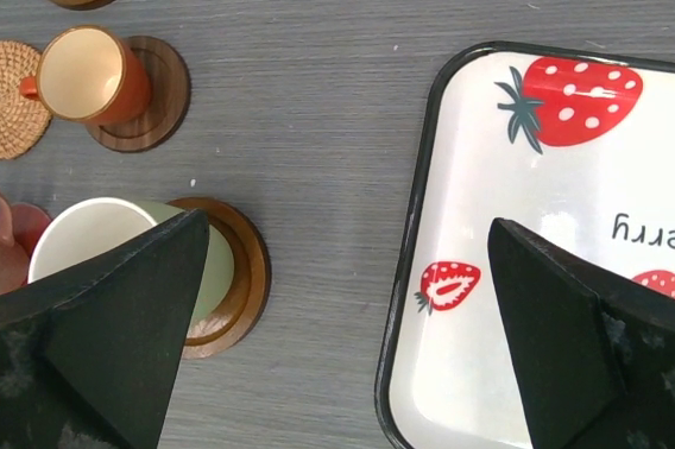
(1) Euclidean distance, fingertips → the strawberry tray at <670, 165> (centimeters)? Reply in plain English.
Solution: The separation between the fingertips and the strawberry tray at <670, 165> measures 25.8 cm.
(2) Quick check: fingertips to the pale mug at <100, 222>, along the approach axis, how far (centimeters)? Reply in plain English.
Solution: Projected onto the approach axis, the distance from the fingertips to the pale mug at <100, 222> comes to 6.8 cm.
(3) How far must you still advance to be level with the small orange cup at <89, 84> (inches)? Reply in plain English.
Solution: The fingertips would draw even with the small orange cup at <89, 84> after a forward move of 6.6 in.
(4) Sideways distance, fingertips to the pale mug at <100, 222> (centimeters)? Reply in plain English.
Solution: Taken left-right from the claw, the pale mug at <100, 222> is located 13.1 cm left.
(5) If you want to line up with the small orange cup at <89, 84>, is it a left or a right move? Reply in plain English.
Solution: From the hand's current position, the small orange cup at <89, 84> is to the left.
